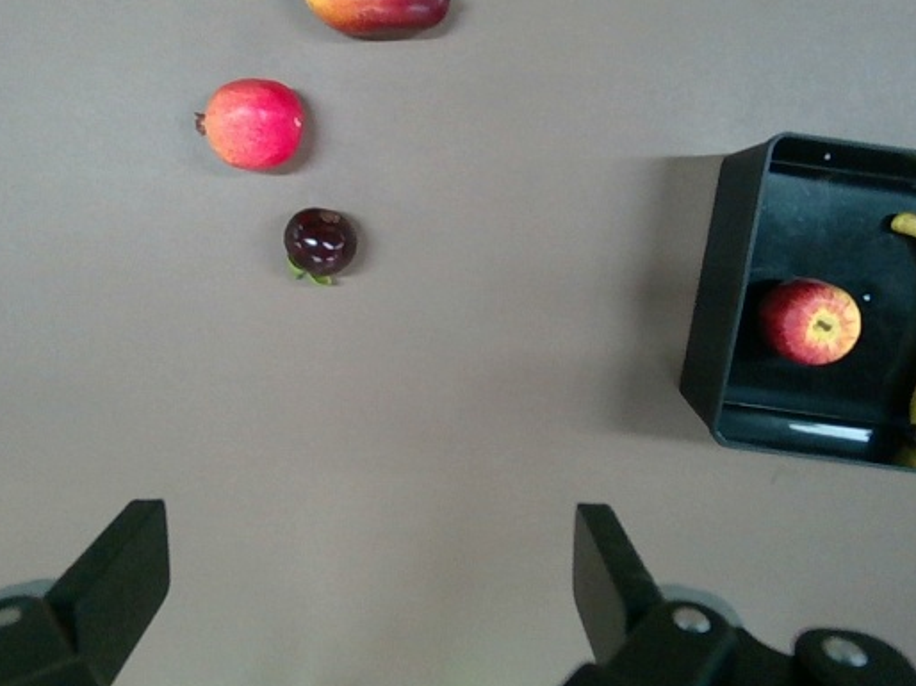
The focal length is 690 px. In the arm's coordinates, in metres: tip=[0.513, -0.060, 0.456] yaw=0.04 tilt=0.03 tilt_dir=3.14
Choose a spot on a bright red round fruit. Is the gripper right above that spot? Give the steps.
Bright red round fruit: pixel (252, 123)
Spot straight below the gripper: (417, 302)
Offset right in the picture ≈ -0.125 m
Offset up in the picture ≈ 0.152 m
Picture right, in the arm's axes = (cos(yaw), sin(yaw)) = (cos(0.04), sin(0.04)) = (0.999, 0.040)
Picture up, in the arm's axes = (-sin(yaw), cos(yaw)) = (-0.040, 0.999)
Move = offset right · picture right + offset up · picture up = -0.125 · (0.999, 0.040) + 0.152 · (-0.040, 0.999) = (-0.131, 0.147) m
Goal = tip + move = (0.513, -0.060) + (-0.131, 0.147) = (0.382, 0.087) m
Distance to move = √((-0.131)² + 0.147²) = 0.197 m
Lined up (within 0.02 m)? 0.197 ≥ 0.02, so no
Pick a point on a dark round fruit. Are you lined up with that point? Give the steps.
Dark round fruit: pixel (319, 234)
Spot straight below the gripper: (417, 302)
Offset right in the picture ≈ -0.077 m
Offset up in the picture ≈ 0.064 m
Picture right, in the arm's axes = (cos(yaw), sin(yaw)) = (cos(0.04), sin(0.04)) = (0.999, 0.040)
Picture up, in the arm's axes = (-sin(yaw), cos(yaw)) = (-0.040, 0.999)
Move = offset right · picture right + offset up · picture up = -0.077 · (0.999, 0.040) + 0.064 · (-0.040, 0.999) = (-0.079, 0.061) m
Goal = tip + move = (0.513, -0.060) + (-0.079, 0.061) = (0.434, 0.001) m
Distance to move = √((-0.079)² + 0.061²) = 0.100 m
Lined up (within 0.02 m)? 0.100 ≥ 0.02, so no
